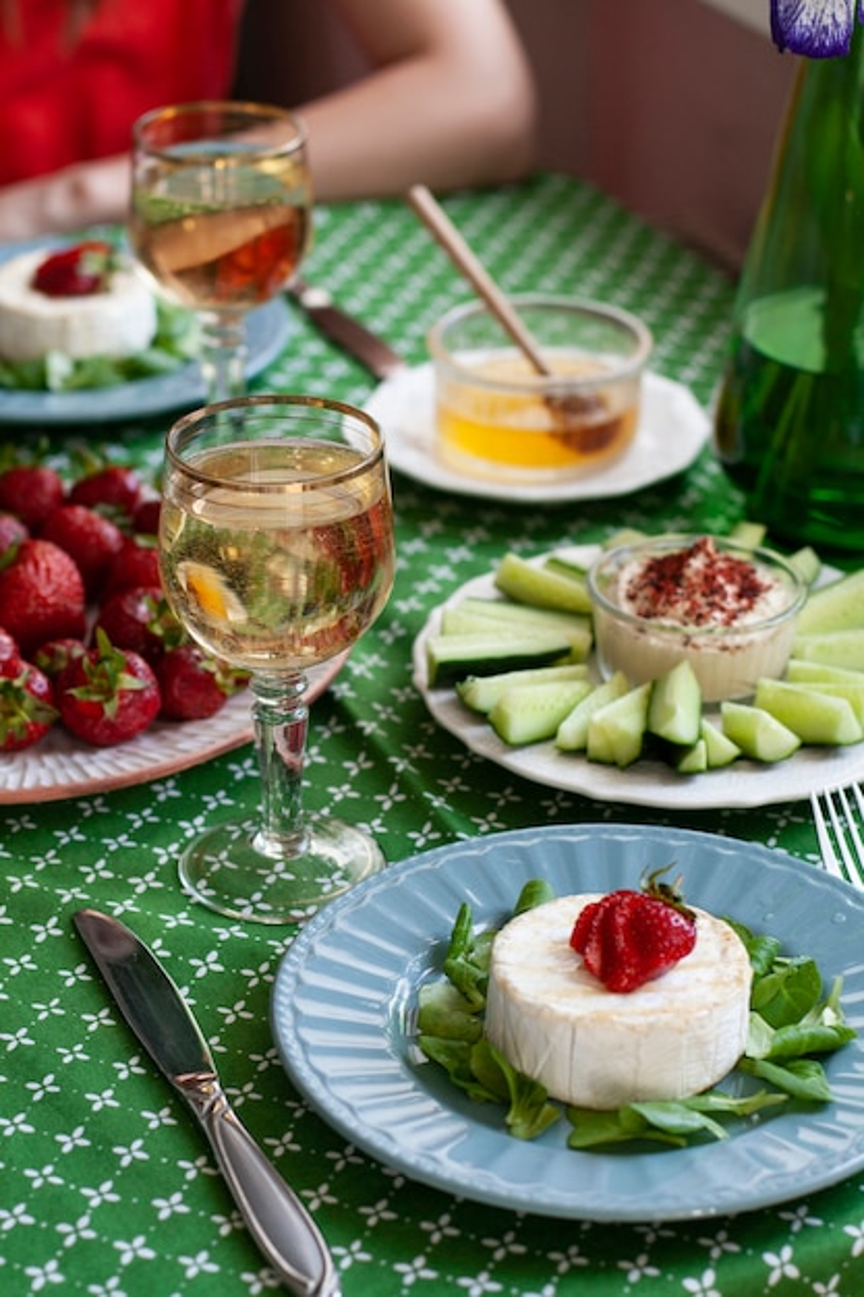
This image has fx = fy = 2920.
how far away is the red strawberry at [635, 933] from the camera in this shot around 84.0 centimeters
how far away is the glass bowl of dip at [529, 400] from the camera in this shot around 124.2 centimeters
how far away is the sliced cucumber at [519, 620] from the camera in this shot around 108.8 centimeters
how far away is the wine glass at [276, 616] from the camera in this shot around 89.9 centimeters
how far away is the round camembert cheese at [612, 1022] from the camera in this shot around 82.2 centimeters
